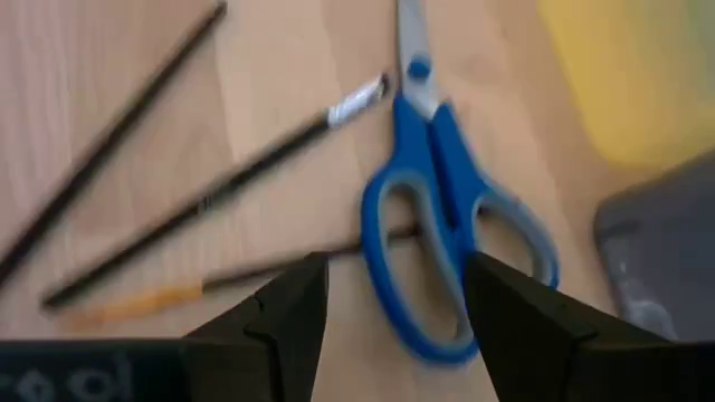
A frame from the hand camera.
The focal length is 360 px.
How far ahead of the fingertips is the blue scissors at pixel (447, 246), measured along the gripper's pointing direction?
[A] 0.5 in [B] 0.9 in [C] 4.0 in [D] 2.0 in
B
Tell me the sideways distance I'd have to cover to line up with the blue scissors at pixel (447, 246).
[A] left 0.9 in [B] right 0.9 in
B
